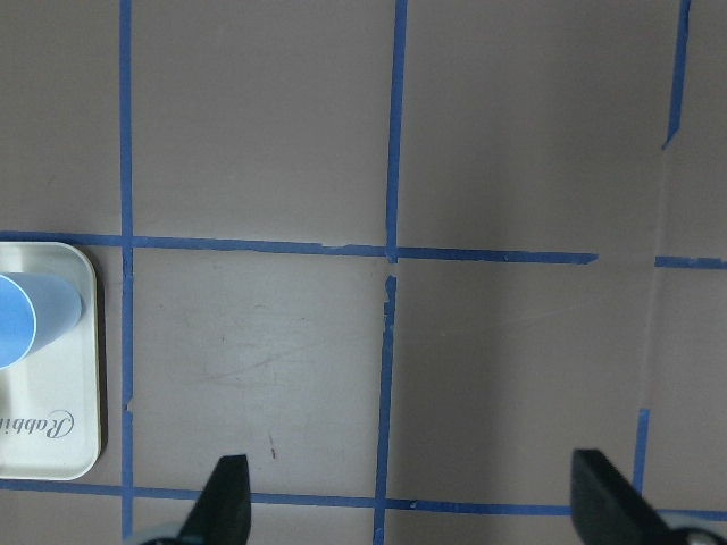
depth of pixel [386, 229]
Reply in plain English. About 47.3 cm.
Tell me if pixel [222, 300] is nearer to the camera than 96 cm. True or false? true
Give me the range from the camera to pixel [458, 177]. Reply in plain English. It's about 46.7 cm away.
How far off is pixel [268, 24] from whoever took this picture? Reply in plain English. Its depth is about 45.6 cm.
